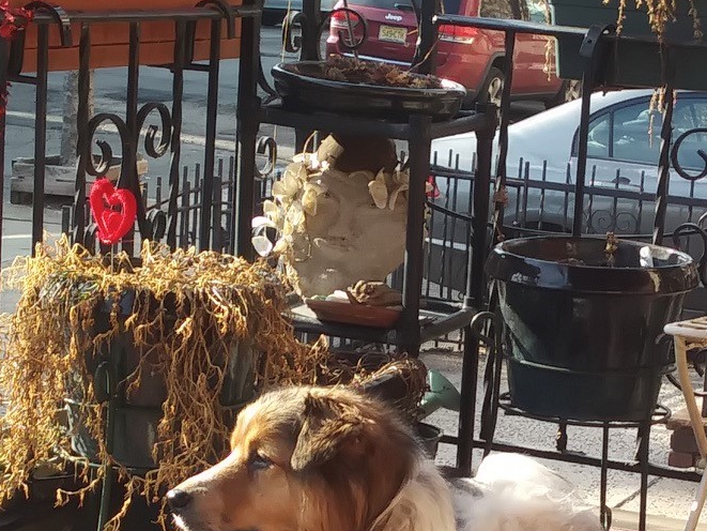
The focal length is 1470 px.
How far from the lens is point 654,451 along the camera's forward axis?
6.53 metres

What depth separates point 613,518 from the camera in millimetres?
4709

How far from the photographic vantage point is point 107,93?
18.7 m

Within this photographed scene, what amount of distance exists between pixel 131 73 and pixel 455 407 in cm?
126

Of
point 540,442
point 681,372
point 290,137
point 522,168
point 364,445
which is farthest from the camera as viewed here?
point 290,137

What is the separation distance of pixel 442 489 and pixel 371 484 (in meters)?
0.27

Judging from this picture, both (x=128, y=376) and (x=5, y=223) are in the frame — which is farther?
(x=5, y=223)

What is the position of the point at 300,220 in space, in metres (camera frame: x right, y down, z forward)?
(-0.14, -0.12, 3.88)

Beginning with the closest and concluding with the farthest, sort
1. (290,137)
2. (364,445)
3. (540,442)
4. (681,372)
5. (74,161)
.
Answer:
1. (364,445)
2. (681,372)
3. (540,442)
4. (74,161)
5. (290,137)

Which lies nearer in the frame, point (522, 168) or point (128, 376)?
point (128, 376)

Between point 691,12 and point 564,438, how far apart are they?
1288 mm

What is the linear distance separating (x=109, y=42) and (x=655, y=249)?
148cm

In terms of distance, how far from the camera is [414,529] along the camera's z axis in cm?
292

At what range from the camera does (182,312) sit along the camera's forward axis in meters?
3.15

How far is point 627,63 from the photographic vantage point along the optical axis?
432 cm

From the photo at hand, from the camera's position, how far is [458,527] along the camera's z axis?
3252 millimetres

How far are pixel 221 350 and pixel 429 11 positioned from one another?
178 cm

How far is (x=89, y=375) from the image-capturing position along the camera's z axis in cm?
322

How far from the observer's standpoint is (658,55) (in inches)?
169

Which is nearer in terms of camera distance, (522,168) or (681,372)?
(681,372)

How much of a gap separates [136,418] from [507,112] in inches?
65.3

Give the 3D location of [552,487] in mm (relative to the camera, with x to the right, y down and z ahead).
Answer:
(463, 518, 3385)

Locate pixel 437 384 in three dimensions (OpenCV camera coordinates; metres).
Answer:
(0.23, 0.32, 3.94)
